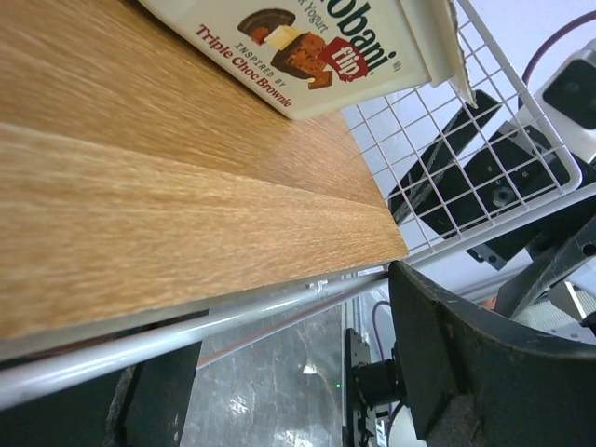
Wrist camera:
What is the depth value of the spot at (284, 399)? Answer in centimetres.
Depth: 43.6 cm.
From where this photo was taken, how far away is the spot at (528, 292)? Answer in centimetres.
The spot at (528, 292) sits about 21.6 cm away.
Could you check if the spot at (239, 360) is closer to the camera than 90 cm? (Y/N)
Y
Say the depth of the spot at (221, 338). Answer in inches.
Somewhere near 15.6 in.
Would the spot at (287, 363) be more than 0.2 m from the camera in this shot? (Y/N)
Y
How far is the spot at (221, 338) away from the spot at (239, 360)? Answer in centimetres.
My estimate is 3.4 cm.
